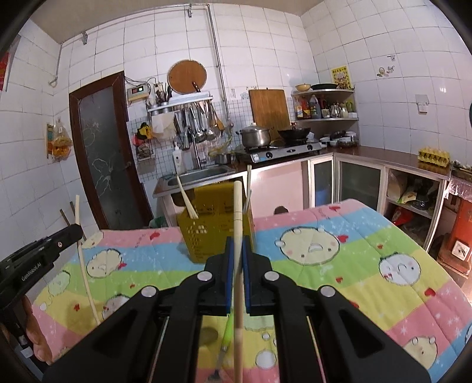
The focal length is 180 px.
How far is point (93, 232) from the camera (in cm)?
145.7
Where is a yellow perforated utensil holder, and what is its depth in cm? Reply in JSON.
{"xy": [206, 236], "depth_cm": 37.4}
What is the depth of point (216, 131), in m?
1.585
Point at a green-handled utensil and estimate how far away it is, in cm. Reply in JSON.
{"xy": [226, 334], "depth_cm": 22.1}
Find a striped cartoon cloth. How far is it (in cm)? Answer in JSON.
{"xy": [339, 265], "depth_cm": 30.2}
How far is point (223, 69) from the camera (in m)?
1.503
